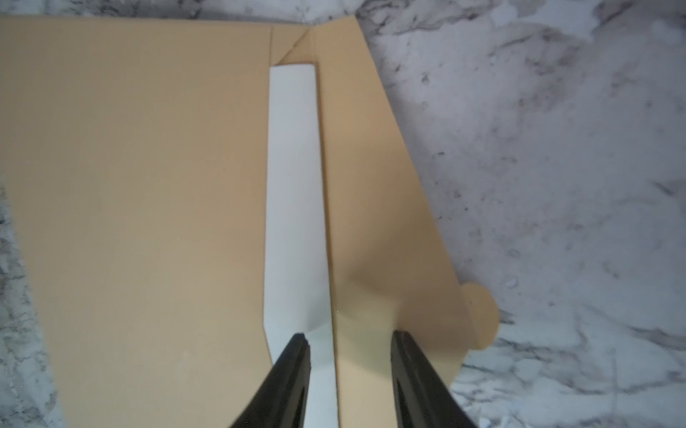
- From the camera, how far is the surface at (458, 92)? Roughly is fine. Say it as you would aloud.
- eighty-eight millimetres
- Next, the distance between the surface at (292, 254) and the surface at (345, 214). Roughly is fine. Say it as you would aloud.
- twenty-seven millimetres
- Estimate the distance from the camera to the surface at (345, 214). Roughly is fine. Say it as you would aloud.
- ninety-five millimetres
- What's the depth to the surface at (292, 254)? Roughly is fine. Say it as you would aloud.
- ninety-nine millimetres
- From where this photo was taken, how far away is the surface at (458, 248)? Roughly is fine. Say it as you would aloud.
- ninety-six millimetres
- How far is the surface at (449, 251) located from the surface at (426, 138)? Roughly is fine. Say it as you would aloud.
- forty-three millimetres
